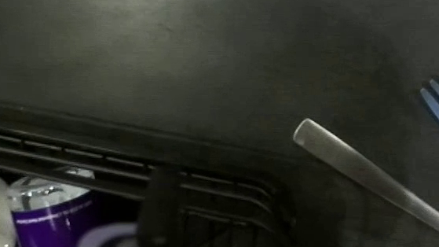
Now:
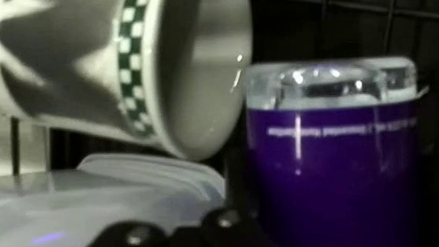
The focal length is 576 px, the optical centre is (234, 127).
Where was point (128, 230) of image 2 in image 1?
on the gripper
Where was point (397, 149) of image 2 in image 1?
moved
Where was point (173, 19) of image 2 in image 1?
out of view
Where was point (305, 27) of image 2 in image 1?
hidden
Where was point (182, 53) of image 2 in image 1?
out of view
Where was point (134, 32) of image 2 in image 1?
out of view
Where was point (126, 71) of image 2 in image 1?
out of view
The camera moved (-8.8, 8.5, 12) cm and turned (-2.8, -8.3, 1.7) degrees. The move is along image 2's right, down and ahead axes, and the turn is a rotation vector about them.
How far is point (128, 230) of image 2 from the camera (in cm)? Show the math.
Match in image 1: it moves with the camera, so can't triangulate
Estimated depth ≈ 11.7 cm
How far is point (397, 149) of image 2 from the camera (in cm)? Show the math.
Match in image 1: it moved, so can't triangulate
Estimated depth ≈ 14.9 cm
